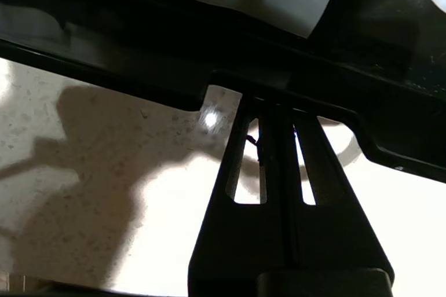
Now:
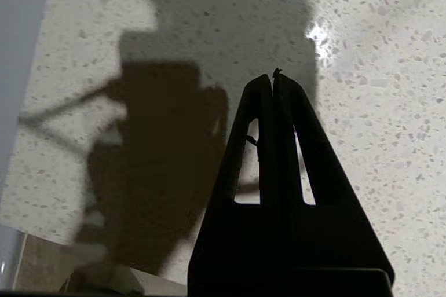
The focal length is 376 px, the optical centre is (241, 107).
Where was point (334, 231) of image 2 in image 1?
on the gripper
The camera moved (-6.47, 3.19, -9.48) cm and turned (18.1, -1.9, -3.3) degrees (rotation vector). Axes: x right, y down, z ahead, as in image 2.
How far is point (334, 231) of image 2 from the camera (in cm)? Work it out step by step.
Match in image 1: it moves with the camera, so can't triangulate
Estimated depth: about 7.8 cm
